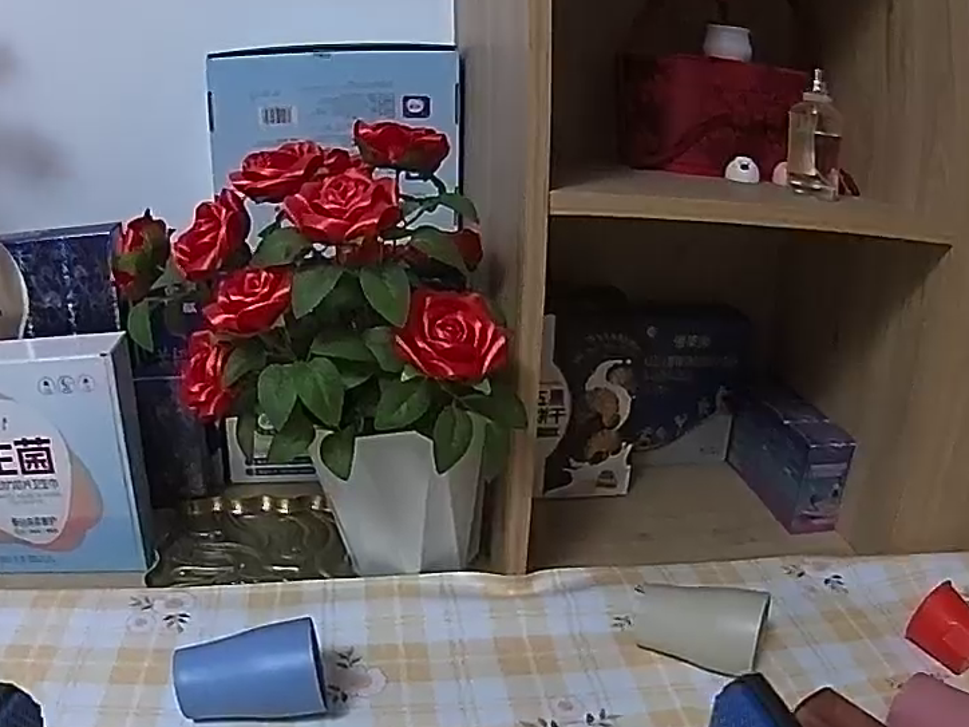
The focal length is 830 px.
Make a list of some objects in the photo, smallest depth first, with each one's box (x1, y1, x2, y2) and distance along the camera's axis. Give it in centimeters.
1. blue cup: [173, 616, 328, 722], 55.4 cm
2. red rose plant: [112, 122, 525, 481], 55.6 cm
3. beige cup: [629, 585, 770, 676], 59.1 cm
4. glass perfume bottle: [786, 68, 842, 197], 64.6 cm
5. light blue box: [206, 44, 463, 190], 81.1 cm

